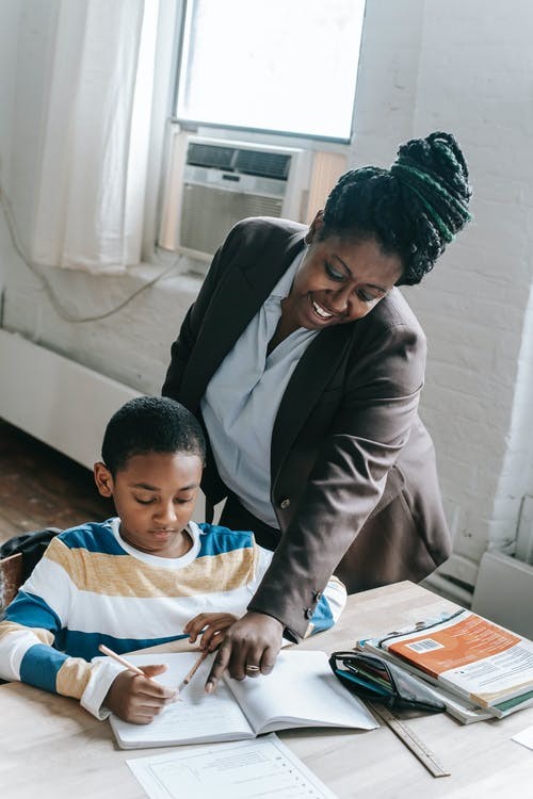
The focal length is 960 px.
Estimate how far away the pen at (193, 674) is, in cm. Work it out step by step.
Opposite edges: (206, 651), (179, 692)
Actual size across the line of sight: about 6.7 cm
Size in pixels = sqrt((206 - 179)^2 + (692 - 651)^2) = 49 px
Depth = focal length * actual size / size in pixels = 960 * 6.7 / 49 = 131.3 cm
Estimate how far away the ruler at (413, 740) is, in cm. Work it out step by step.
Opposite edges: (369, 702), (443, 777)
Actual size across the line of sight: about 14.1 cm
Size in pixels = sqrt((443 - 369)^2 + (777 - 702)^2) = 105 px
Depth = focal length * actual size / size in pixels = 960 * 14.1 / 105 = 128.9 cm
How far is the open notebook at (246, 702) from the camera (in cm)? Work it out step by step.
Opposite edges: (108, 720), (361, 702)
Actual size across the line of sight: about 34.1 cm
Size in pixels = sqrt((361 - 108)^2 + (720 - 702)^2) = 254 px
Depth = focal length * actual size / size in pixels = 960 * 34.1 / 254 = 128.9 cm
